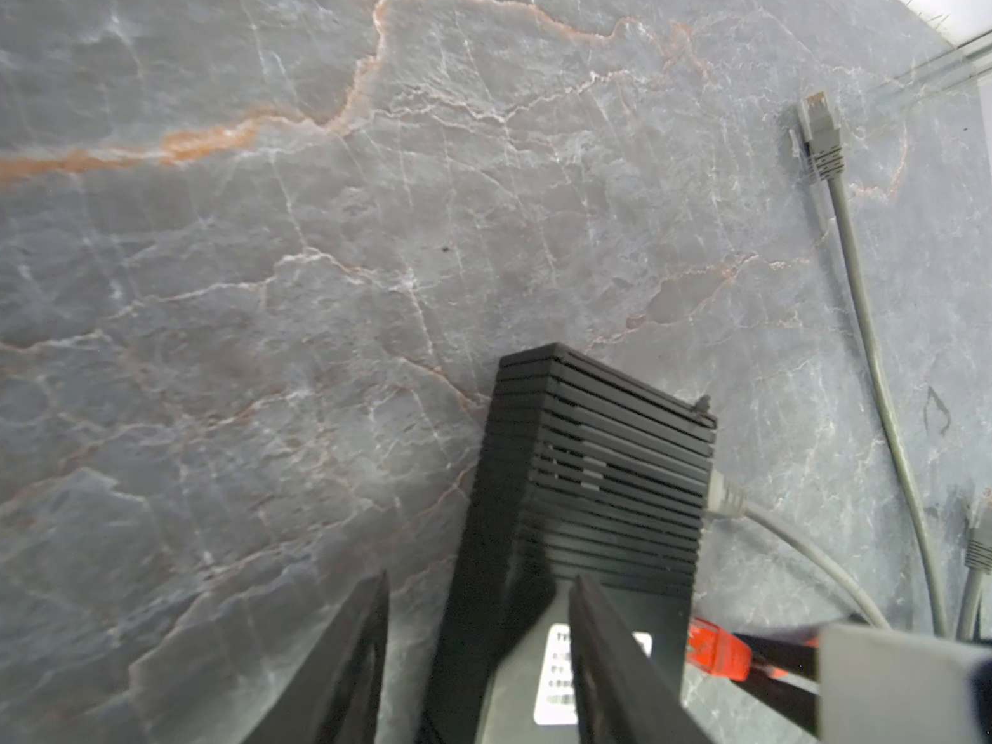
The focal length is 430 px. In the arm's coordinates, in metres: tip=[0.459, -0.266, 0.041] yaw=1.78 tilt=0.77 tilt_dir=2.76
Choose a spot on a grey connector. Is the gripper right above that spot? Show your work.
Grey connector: at (820, 120)
Going straight down, the gripper lands at: (426, 576)
Error right in the picture ≈ 0.216 m
Error up in the picture ≈ 0.187 m
Picture right, in the arm's axes = (cos(yaw), sin(yaw)) = (cos(1.78), sin(1.78)) = (-0.208, 0.978)
Picture up, in the arm's axes = (-sin(yaw), cos(yaw)) = (-0.978, -0.208)
Move = error right × picture right + error up × picture up = 0.216 × (-0.208, 0.978) + 0.187 × (-0.978, -0.208) = (-0.228, 0.172) m
New position = tip + move = (0.459, -0.266) + (-0.228, 0.172) = (0.231, -0.094) m
Length of the move = √((-0.228)² + 0.172²) = 0.286 m
Lined up (within 0.02 m)? 0.286 ≥ 0.02, so no
